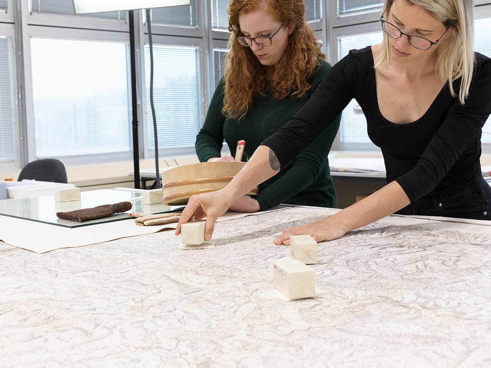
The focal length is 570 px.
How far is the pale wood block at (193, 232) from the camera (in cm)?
109.1
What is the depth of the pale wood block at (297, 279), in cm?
75.4
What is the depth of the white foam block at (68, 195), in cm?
175.1
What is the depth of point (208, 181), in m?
1.47
